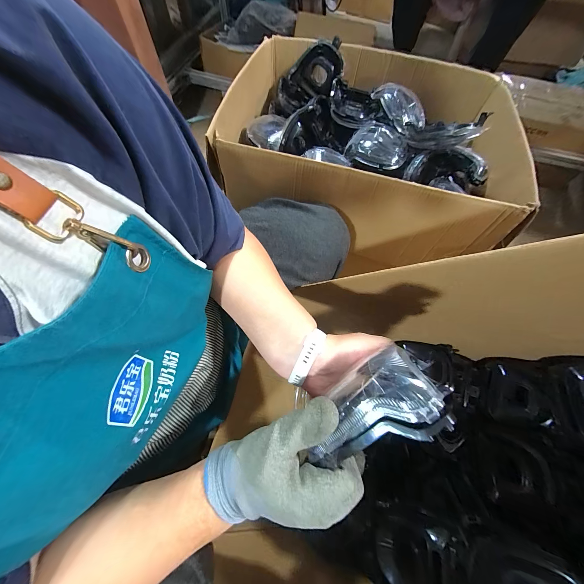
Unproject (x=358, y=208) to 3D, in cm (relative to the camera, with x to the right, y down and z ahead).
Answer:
(14.1, -17.6, 52.3)

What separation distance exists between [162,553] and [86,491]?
8.2 centimetres

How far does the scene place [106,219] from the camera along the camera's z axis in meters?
0.17

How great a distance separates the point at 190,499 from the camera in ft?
0.70

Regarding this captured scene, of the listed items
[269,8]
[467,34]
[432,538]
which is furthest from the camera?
[467,34]

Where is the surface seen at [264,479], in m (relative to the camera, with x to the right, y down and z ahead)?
(-0.022, 0.146, 0.192)

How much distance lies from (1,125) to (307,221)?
387 mm

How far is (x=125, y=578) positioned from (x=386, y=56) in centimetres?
102.8

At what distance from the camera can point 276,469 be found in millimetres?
195

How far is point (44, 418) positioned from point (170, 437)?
18.9 centimetres

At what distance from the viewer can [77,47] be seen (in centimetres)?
13.1

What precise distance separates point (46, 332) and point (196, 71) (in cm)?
147.3

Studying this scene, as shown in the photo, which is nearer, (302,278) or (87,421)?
(87,421)

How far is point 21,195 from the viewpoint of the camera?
130mm

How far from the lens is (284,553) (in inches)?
16.17

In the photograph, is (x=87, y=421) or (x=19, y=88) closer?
(x=19, y=88)

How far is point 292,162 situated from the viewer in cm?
47.1

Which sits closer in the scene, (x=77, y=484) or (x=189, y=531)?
(x=77, y=484)

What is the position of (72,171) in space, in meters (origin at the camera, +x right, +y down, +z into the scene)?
(-0.126, -0.069, 0.142)

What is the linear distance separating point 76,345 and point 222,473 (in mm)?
158

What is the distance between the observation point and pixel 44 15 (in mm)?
118

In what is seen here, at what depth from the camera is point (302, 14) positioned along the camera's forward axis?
3.215 ft

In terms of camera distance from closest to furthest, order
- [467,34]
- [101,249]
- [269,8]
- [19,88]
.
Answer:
[19,88] → [101,249] → [269,8] → [467,34]
